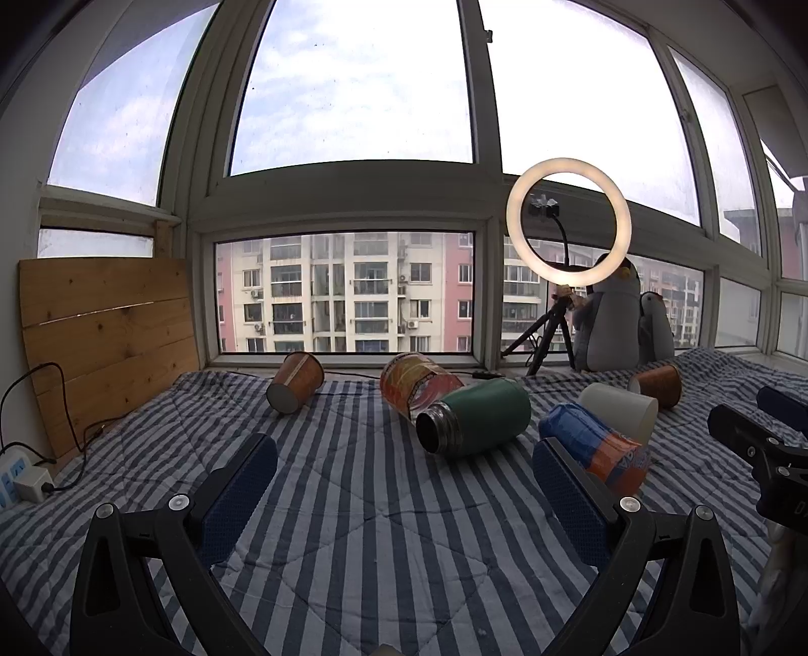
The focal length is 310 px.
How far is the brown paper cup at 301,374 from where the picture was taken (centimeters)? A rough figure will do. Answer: 44 centimeters
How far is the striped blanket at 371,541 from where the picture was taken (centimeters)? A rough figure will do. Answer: 20 centimeters
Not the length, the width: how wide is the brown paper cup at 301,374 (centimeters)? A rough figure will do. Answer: 6 centimeters
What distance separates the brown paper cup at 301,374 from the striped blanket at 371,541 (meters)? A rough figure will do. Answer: 0.29 meters
